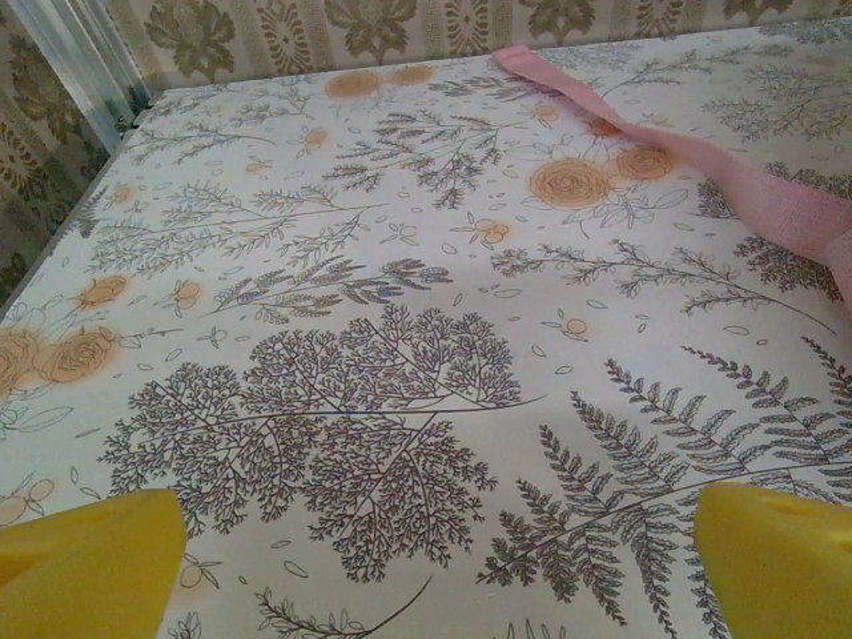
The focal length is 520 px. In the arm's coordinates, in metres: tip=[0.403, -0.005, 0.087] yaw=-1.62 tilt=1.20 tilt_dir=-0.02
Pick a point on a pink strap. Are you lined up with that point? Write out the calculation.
Pink strap: pixel (806, 220)
Going straight down, the gripper lands at: (465, 609)
Offset right in the image ≈ 0.146 m
Offset up in the image ≈ 0.130 m
Image right, in the arm's axes = (cos(yaw), sin(yaw)) = (cos(-1.62), sin(-1.62)) = (-0.049, -0.999)
Image up, in the arm's axes = (-sin(yaw), cos(yaw)) = (0.999, -0.049)
Move = offset right × image right + offset up × image up = 0.146 × (-0.049, -0.999) + 0.130 × (0.999, -0.049) = (0.123, -0.152) m
New position = tip + move = (0.403, -0.005) + (0.123, -0.152) = (0.526, -0.157) m
Distance to move = √(0.123² + (-0.152)²) = 0.196 m
Lined up (within 0.02 m)? 0.196 ≥ 0.02, so no
